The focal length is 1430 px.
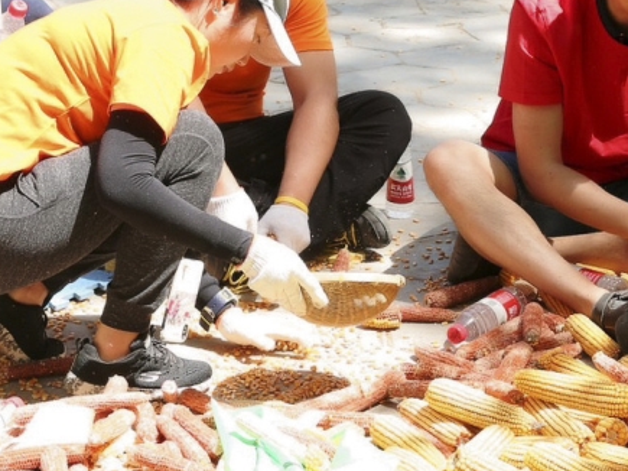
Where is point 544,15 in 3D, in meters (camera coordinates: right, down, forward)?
(0.68, -0.65, 4.20)

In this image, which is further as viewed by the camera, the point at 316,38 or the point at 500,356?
the point at 316,38

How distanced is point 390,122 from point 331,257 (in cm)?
50

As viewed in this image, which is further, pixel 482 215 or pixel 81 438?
pixel 482 215

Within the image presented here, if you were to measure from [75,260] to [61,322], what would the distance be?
0.65 metres

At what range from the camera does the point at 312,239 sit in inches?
183

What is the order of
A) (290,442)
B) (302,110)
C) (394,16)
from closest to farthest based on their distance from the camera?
1. (290,442)
2. (302,110)
3. (394,16)

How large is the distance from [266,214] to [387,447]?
4.23 feet

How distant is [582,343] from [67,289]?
5.33 feet

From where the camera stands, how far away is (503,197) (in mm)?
4323

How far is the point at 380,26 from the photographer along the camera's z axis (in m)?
7.08

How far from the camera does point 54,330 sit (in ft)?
14.2

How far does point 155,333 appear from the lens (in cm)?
420

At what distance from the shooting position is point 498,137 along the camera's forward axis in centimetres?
459

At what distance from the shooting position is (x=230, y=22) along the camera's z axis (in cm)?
355

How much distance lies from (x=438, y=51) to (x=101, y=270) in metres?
2.57

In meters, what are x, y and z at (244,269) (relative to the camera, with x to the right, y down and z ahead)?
(-0.17, 0.08, 3.53)

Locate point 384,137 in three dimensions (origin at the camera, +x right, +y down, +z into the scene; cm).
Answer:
(24, -33, 479)

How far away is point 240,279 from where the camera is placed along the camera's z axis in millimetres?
4502

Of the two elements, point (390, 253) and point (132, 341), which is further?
point (390, 253)

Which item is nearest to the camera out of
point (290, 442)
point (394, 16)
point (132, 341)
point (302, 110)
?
point (290, 442)

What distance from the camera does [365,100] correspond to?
15.9 feet

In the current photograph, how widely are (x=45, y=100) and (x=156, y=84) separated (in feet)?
1.09
